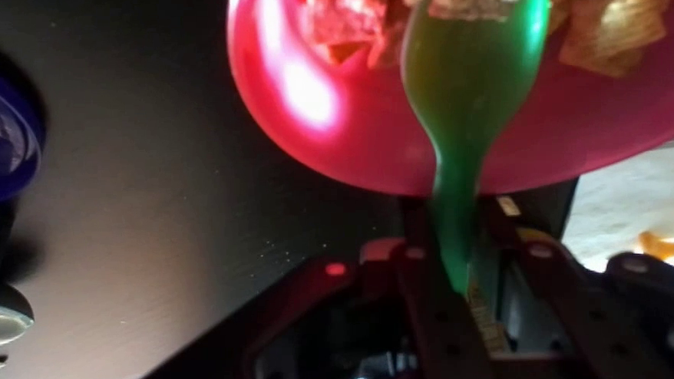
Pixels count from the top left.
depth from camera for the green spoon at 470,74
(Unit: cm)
12.7 cm
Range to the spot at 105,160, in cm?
21.0 cm
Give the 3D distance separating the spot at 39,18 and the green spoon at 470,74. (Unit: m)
0.118 m
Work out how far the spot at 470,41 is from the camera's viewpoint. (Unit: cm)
12.3 cm
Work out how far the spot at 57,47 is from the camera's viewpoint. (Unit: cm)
16.4 cm
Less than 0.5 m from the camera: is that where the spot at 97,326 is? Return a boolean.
true
